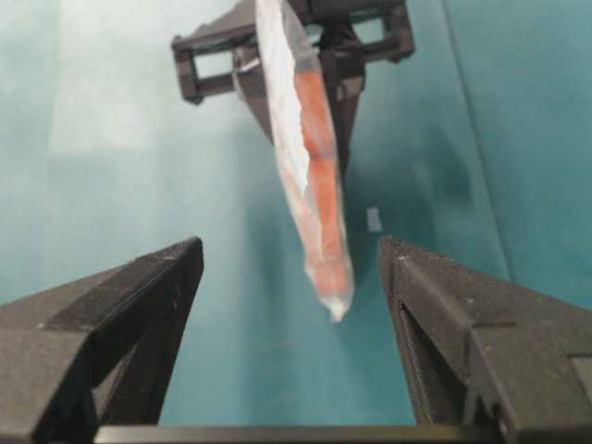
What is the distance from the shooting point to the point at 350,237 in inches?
16.72

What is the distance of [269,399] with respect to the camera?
0.389m

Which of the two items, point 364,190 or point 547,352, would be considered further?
point 364,190

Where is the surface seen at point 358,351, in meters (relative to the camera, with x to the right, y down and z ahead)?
(0.044, 0.080, 0.395)

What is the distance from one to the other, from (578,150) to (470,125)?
79mm

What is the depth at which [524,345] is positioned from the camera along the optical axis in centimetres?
8.3

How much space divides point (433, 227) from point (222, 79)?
17.6 centimetres

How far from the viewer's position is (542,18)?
0.482 metres

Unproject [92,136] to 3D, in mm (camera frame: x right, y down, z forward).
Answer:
(-159, -75, 479)

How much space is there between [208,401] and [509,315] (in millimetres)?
328

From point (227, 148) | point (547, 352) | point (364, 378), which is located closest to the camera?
point (547, 352)

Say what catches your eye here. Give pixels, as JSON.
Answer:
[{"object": "bag", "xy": [310, 157]}]

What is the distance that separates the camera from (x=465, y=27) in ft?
1.597

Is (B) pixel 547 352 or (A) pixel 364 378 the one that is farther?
(A) pixel 364 378

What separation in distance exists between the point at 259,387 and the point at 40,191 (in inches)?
9.04

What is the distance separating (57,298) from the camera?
9.9 cm

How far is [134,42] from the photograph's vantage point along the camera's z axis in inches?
20.11

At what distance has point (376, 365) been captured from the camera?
0.390 m
